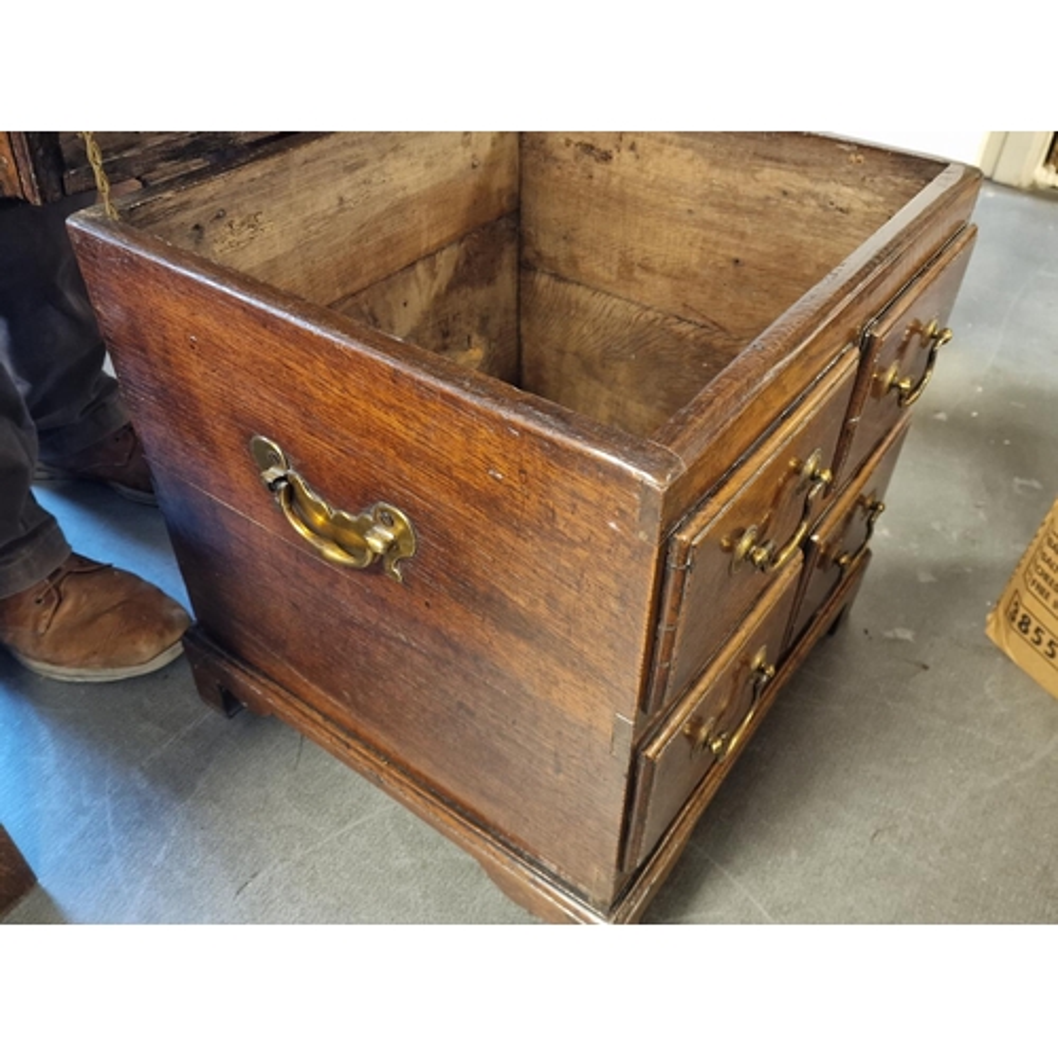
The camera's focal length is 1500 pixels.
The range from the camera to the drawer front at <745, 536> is 0.91 m.
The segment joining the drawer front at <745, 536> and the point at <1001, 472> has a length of 0.80 m.
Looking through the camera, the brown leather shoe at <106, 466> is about 1.51 m away.
